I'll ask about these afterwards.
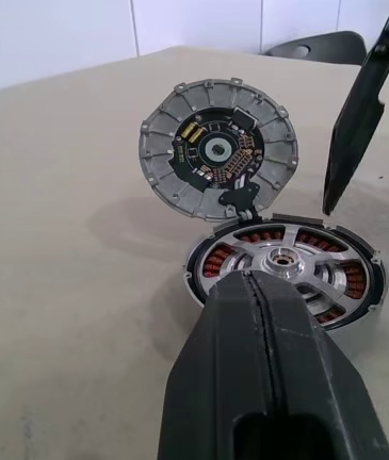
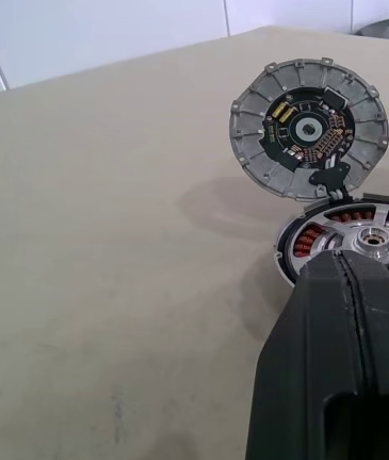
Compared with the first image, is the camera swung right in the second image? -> no
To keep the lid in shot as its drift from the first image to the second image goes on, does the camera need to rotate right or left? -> right
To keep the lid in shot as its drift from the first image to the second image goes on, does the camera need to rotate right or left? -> right
